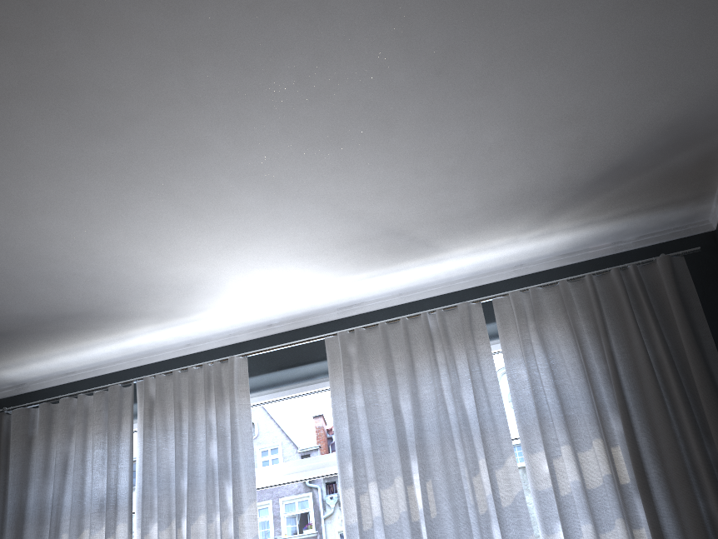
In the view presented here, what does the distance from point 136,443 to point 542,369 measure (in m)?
2.44

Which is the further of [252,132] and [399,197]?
[399,197]

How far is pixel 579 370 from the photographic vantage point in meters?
3.44

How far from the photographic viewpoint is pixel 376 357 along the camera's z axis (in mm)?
3761

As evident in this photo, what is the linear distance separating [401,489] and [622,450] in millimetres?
1013

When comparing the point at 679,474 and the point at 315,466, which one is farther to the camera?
the point at 315,466

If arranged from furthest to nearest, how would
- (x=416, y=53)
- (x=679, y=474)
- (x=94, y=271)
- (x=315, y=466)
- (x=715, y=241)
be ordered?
1. (x=315, y=466)
2. (x=715, y=241)
3. (x=94, y=271)
4. (x=679, y=474)
5. (x=416, y=53)

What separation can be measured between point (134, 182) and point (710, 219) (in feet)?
9.06

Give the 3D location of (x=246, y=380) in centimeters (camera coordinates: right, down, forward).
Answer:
(-60, 59, 392)

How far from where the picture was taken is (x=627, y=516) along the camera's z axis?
10.1 ft

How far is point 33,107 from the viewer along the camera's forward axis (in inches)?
97.9

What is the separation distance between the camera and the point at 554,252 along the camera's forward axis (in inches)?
151

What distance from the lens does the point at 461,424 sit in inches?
135

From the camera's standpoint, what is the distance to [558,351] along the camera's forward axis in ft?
11.4

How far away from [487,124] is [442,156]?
234mm

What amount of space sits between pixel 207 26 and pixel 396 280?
1.93m

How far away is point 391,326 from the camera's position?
3.81 m

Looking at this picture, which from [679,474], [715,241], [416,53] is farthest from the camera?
[715,241]

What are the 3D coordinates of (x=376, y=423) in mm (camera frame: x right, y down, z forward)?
(87, 748, 3560)

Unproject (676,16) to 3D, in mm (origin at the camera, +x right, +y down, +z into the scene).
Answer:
(1056, -841, 2469)

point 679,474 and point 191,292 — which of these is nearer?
point 679,474

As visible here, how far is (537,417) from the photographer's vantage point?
3.36m

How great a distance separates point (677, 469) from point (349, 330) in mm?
1678
